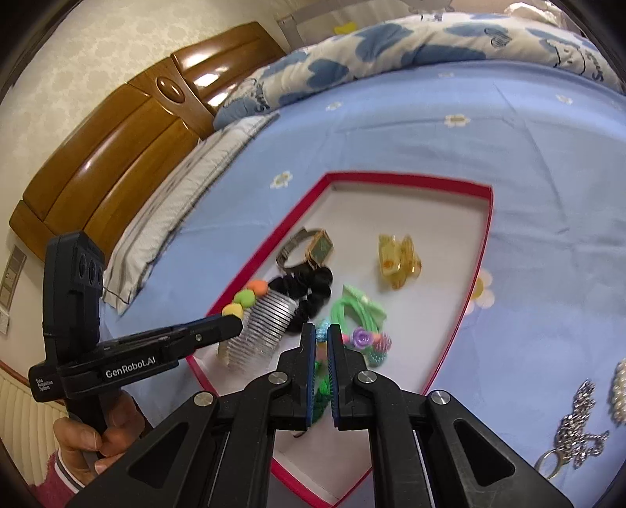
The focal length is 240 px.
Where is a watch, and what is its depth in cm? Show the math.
Location: (320, 247)
Edge pixels: (285, 272), (326, 232)
Size in pixels = √((326 − 285)² + (272 − 232)²) = 57 px
Physical size ≈ 5.7 cm
Distance = focal length × physical size ÷ size in pixels = 240 × 5.7 ÷ 57 = 24.0 cm
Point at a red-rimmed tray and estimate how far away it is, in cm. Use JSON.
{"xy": [446, 215], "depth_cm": 20.9}
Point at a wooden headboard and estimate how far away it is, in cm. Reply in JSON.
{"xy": [142, 156], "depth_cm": 68.9}
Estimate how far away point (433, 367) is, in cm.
14.2
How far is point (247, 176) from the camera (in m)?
0.487
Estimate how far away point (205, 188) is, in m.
0.557
